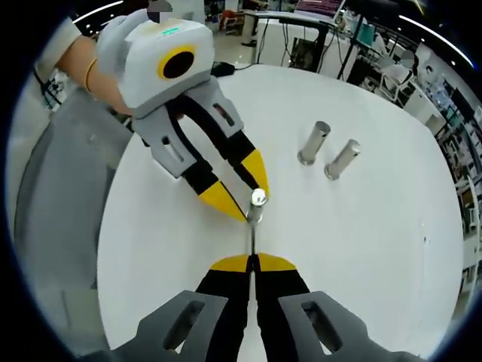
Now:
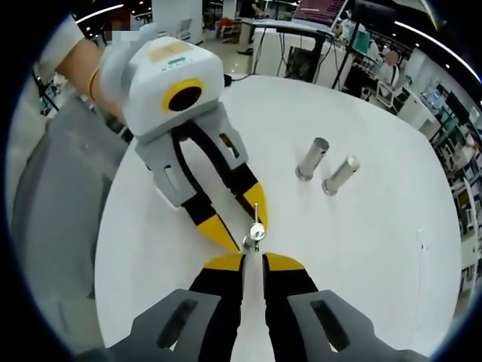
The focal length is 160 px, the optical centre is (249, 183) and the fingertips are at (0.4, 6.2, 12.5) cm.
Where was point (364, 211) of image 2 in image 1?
[367, 197]
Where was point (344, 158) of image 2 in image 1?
[346, 143]
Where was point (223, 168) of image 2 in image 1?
[219, 138]
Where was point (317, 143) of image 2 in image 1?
[318, 126]
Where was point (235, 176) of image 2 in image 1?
[231, 144]
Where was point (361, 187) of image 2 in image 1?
[364, 174]
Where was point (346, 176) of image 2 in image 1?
[347, 160]
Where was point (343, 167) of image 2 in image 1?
[345, 151]
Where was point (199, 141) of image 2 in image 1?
[194, 114]
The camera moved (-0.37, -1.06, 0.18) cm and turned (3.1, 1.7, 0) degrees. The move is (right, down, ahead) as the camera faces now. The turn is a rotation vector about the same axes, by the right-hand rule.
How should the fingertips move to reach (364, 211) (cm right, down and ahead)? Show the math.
Match in image 1: (367, 197)
Lens distortion: too large to triangulate
Depth ~ 19.3 cm
Right of the camera ~ 17.3 cm
Down from the camera ~ 4.2 cm
From the fingertips = (right, down, depth) - fingertips = (17.3, 4.2, 19.3) - (0.4, 6.2, 12.5) = (16.9, -2.0, 6.8) cm
If I closed now, would that point be between the fingertips? no
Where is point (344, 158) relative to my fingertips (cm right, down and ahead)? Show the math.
Match in image 1: (346, 143)
Lens distortion: too large to triangulate
Depth ~ 24.0 cm
Right of the camera ~ 16.5 cm
Down from the camera ~ -4.3 cm
From the fingertips = (right, down, depth) - fingertips = (16.5, -4.3, 24.0) - (0.4, 6.2, 12.5) = (16.1, -10.5, 11.5) cm
If I closed now, would that point be between the fingertips? no
